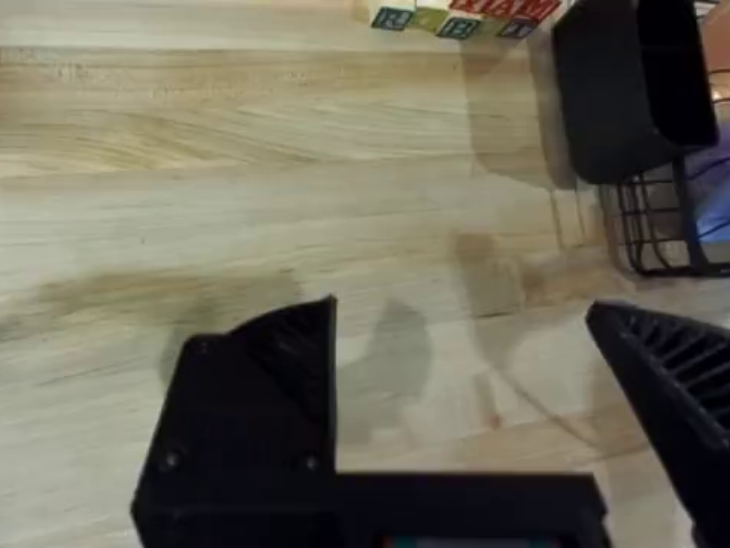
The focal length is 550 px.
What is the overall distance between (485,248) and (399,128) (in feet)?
0.405

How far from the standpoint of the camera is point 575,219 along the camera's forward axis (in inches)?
19.95

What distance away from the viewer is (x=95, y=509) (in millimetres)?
343

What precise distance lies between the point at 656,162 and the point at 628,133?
0.091 ft

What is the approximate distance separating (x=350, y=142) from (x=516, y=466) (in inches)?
11.50

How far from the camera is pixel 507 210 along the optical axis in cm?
48.4

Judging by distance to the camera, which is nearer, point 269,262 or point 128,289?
point 128,289

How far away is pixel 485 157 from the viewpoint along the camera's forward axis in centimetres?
48.5

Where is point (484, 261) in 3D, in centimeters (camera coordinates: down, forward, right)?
(-1.1, 46.8, 9.9)

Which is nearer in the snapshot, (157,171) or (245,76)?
(157,171)

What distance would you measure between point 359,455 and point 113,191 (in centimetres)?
25.8

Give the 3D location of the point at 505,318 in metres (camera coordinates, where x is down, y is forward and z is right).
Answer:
(0.037, 0.466, 0.117)

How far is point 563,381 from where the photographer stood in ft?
1.563

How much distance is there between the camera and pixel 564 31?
46.6 cm

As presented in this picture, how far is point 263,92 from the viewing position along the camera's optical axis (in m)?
0.427

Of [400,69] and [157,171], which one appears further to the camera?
[400,69]

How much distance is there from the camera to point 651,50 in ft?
1.375
